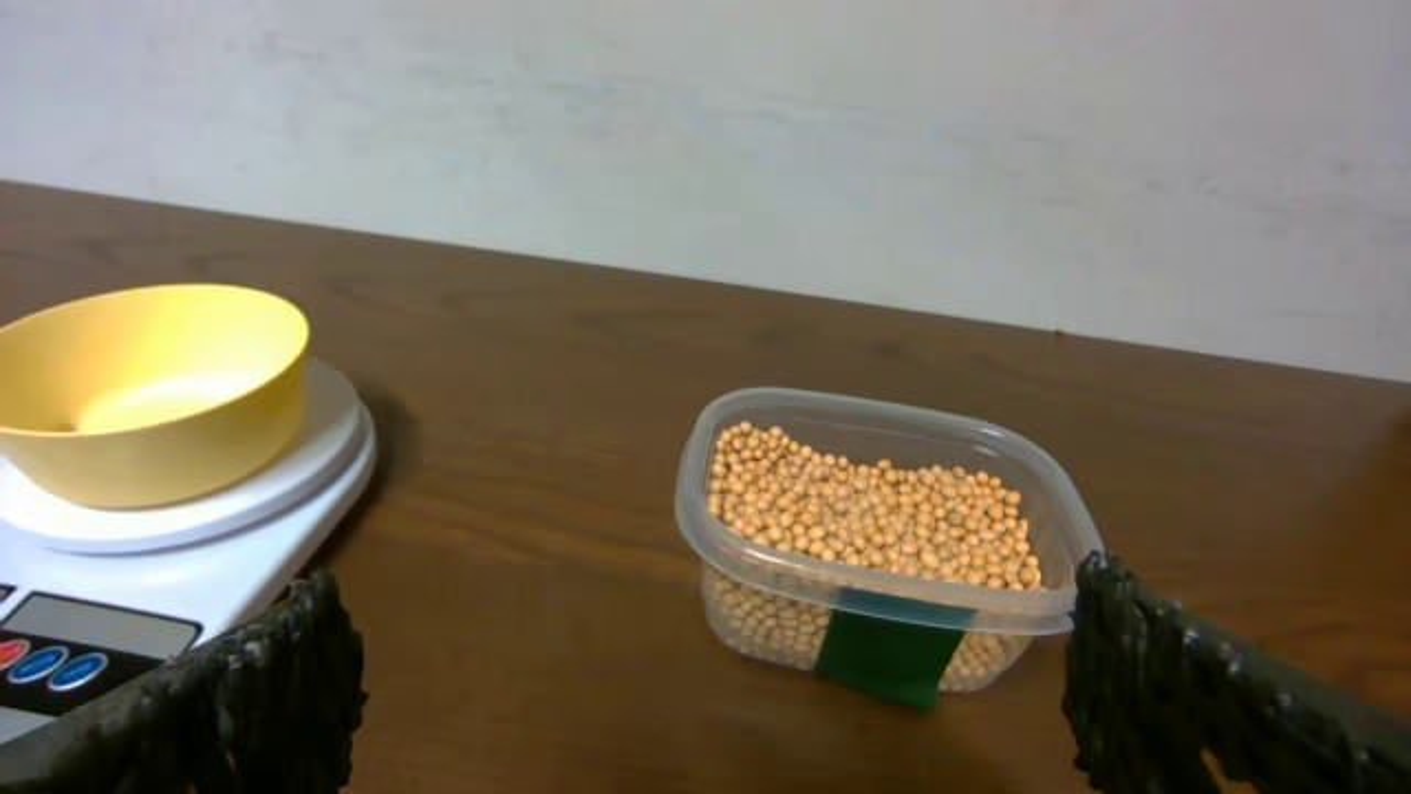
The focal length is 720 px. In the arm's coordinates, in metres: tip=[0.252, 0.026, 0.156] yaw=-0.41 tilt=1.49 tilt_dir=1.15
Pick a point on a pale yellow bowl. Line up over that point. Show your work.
Pale yellow bowl: at (148, 373)
Spot straight below the gripper: below the picture
Offset right in the picture ≈ -0.247 m
Offset up in the picture ≈ 0.223 m
Picture right, in the arm's axes = (cos(yaw), sin(yaw)) = (cos(-0.41), sin(-0.41)) = (0.917, -0.399)
Picture up, in the arm's axes = (-sin(yaw), cos(yaw)) = (0.399, 0.917)
Move = offset right × picture right + offset up × picture up = -0.247 × (0.917, -0.399) + 0.223 × (0.399, 0.917) = (-0.138, 0.303) m
Target = tip + move = (0.252, 0.026) + (-0.138, 0.303) = (0.114, 0.329) m
Length of the move = √((-0.138)² + 0.303²) = 0.333 m
Lined up before the move (within 0.02 m)? 0.333 ≥ 0.02, so no
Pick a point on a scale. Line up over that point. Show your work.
Scale: at (128, 583)
Spot straight below the gripper: below the picture
Offset right in the picture ≈ -0.199 m
Offset up in the picture ≈ 0.126 m
Picture right, in the arm's axes = (cos(yaw), sin(yaw)) = (cos(-0.41), sin(-0.41)) = (0.917, -0.399)
Picture up, in the arm's axes = (-sin(yaw), cos(yaw)) = (0.399, 0.917)
Move = offset right × picture right + offset up × picture up = -0.199 × (0.917, -0.399) + 0.126 × (0.399, 0.917) = (-0.132, 0.195) m
Target = tip + move = (0.252, 0.026) + (-0.132, 0.195) = (0.120, 0.221) m
Length of the move = √((-0.132)² + 0.195²) = 0.235 m
Lined up before the move (within 0.02 m)? 0.235 ≥ 0.02, so no
